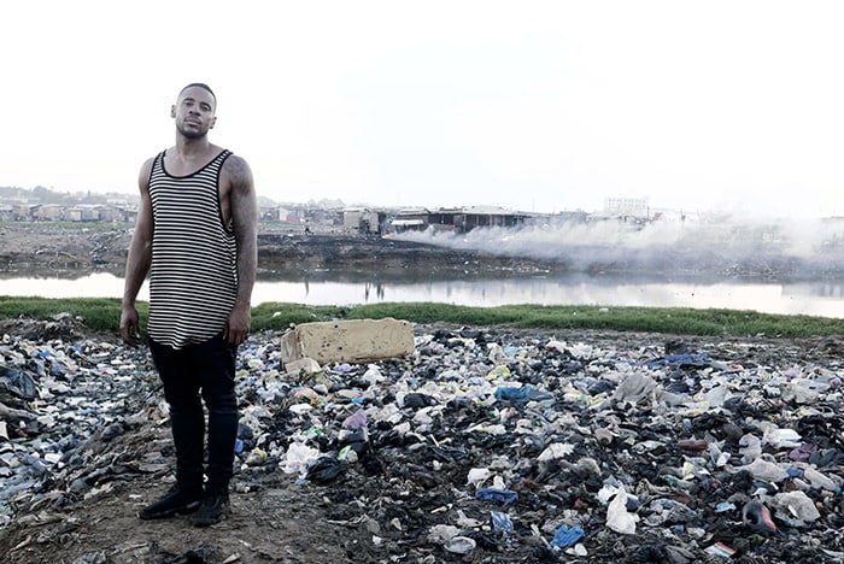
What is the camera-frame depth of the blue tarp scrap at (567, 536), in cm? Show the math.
Edges: (553, 536), (583, 536)
Physical size across the line of sight ≈ 13.8 cm
Apparent size = 583 - 553 = 30 px
Focal length ≈ 660 px
Distance from the camera = focal length · physical size / apparent size = 660 · 13.8 / 30 = 303.6 cm
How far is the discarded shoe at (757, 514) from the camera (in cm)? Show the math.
Edges: (742, 519), (772, 519)
Physical size across the line of sight ≈ 14.0 cm
Apparent size = 772 - 742 = 30 px
Distance from the camera = focal length · physical size / apparent size = 660 · 14.0 / 30 = 308.0 cm
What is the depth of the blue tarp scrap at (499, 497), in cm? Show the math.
Edges: (475, 492), (517, 499)
Physical size across the line of sight ≈ 21.8 cm
Apparent size = √((517 - 475)² + (499 - 492)²) = 43 px
Distance from the camera = focal length · physical size / apparent size = 660 · 21.8 / 43 = 334.6 cm
